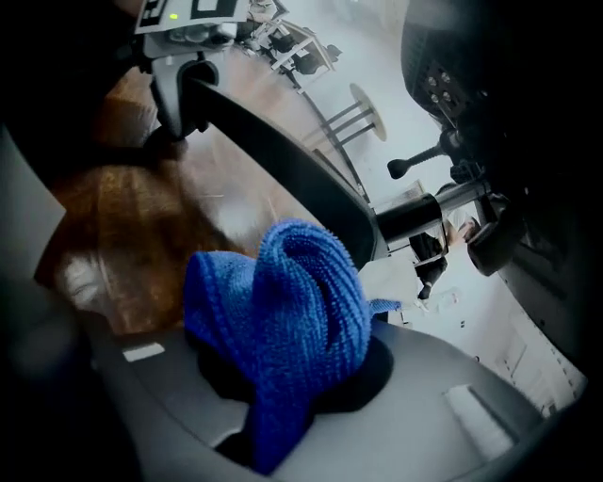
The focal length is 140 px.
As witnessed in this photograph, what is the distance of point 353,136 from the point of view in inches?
79.61

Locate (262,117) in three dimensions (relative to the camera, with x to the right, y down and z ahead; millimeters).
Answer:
(-38, -128, 123)

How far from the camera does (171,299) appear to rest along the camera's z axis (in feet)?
0.359

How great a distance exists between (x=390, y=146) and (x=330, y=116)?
116.4 centimetres

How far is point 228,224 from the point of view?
0.196 m

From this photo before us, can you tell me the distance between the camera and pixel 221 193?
0.203 metres

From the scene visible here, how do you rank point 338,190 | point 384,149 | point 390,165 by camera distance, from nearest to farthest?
point 338,190
point 390,165
point 384,149

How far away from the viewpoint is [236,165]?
24.6 cm

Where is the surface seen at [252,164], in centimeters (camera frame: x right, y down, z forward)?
(-10.1, -16.3, 28.8)

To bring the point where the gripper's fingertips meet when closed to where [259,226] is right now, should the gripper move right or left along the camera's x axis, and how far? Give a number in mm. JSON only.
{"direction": "left", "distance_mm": 61}

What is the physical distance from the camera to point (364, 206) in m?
0.170

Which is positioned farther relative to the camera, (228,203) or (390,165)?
(390,165)

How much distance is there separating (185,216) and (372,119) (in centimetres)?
255.6

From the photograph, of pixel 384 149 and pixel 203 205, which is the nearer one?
pixel 203 205

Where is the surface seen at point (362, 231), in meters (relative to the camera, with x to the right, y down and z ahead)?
(0.078, -0.008, 0.167)

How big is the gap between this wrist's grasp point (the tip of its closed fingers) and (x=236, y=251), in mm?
122

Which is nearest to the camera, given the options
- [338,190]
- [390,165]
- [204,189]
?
[338,190]

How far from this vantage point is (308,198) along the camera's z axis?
163mm

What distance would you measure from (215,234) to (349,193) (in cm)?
17.7

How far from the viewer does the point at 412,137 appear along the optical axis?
1.681m

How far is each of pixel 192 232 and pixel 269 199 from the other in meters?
0.175

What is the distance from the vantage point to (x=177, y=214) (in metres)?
0.141

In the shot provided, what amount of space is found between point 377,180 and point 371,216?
2564 millimetres

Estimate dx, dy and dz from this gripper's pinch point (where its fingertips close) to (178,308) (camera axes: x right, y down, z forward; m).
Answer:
(-0.115, 0.019, 0.005)

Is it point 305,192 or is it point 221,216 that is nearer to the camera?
point 305,192

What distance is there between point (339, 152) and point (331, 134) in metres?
0.349
